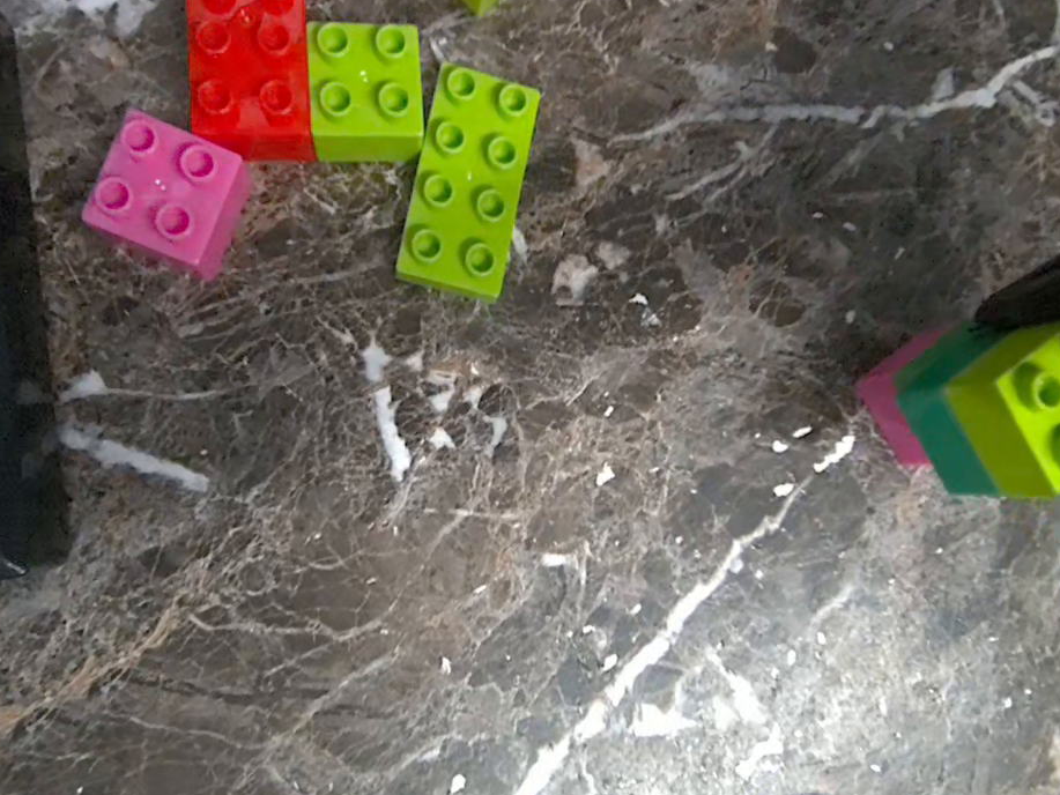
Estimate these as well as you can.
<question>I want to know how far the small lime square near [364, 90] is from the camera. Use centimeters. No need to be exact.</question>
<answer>22 cm.</answer>
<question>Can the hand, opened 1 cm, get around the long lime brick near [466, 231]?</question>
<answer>No.</answer>
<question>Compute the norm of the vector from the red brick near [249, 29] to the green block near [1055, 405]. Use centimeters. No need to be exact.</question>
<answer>23 cm.</answer>
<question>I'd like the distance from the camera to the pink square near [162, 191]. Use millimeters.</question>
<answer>208 mm.</answer>
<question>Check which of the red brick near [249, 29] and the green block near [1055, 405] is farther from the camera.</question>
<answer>The red brick.</answer>
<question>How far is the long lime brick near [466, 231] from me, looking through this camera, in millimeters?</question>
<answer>233 mm.</answer>
